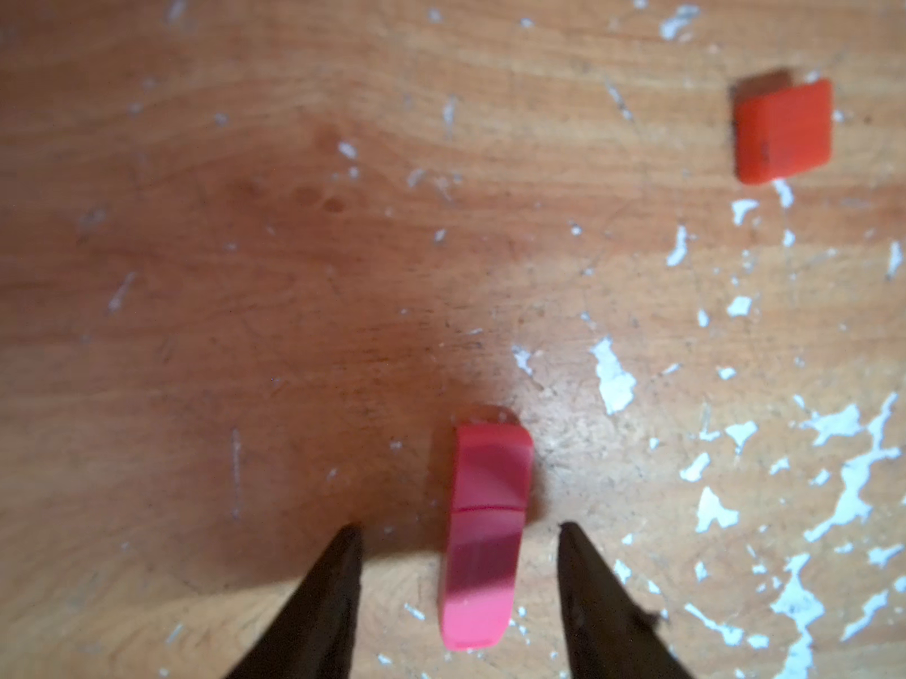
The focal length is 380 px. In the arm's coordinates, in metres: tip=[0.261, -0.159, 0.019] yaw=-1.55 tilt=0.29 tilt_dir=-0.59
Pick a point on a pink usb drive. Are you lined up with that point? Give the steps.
Pink usb drive: at (495, 448)
Where the gripper would land: (458, 543)
Offset right in the picture ≈ 0.009 m
Offset up in the picture ≈ 0.025 m
Picture right, in the arm's axes = (cos(yaw), sin(yaw)) = (cos(-1.55), sin(-1.55)) = (0.021, -1.000)
Picture up, in the arm's axes = (-sin(yaw), cos(yaw)) = (1.000, 0.021)
Move = offset right × picture right + offset up × picture up = 0.009 × (0.021, -1.000) + 0.025 × (1.000, 0.021) = (0.025, -0.008) m
Goal = tip + move = (0.261, -0.159) + (0.025, -0.008) = (0.286, -0.167) m
Length of the move = √(0.025² + (-0.008)²) = 0.026 m
Lined up (within 0.02 m)? 0.026 ≥ 0.02, so no
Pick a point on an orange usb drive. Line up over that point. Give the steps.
Orange usb drive: at (782, 121)
Where the gripper would land: (458, 543)
Offset right in the picture ≈ 0.070 m
Offset up in the picture ≈ 0.092 m
Picture right, in the arm's axes = (cos(yaw), sin(yaw)) = (cos(-1.55), sin(-1.55)) = (0.021, -1.000)
Picture up, in the arm's axes = (-sin(yaw), cos(yaw)) = (1.000, 0.021)
Move = offset right × picture right + offset up × picture up = 0.070 × (0.021, -1.000) + 0.092 × (1.000, 0.021) = (0.093, -0.068) m
Goal = tip + move = (0.261, -0.159) + (0.093, -0.068) = (0.354, -0.227) m
Length of the move = √(0.093² + (-0.068)²) = 0.115 m
Lined up before moving (within 0.02 m)? 0.115 ≥ 0.02, so no
